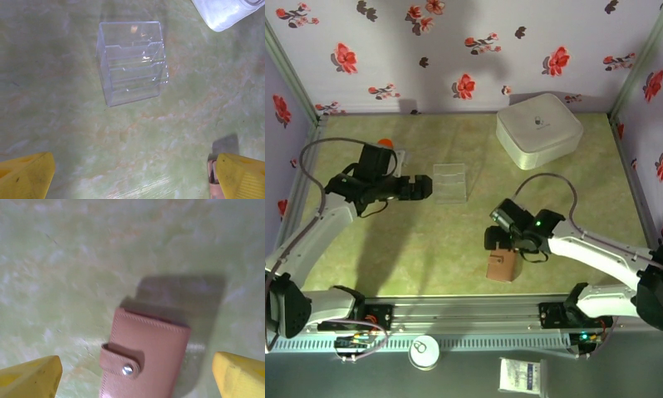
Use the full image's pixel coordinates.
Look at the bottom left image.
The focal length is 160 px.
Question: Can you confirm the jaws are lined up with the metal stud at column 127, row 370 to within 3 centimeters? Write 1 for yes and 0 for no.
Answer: 0

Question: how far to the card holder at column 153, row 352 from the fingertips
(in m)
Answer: Approximately 0.061 meters

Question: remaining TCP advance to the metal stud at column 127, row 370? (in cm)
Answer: Approximately 4.2 centimeters

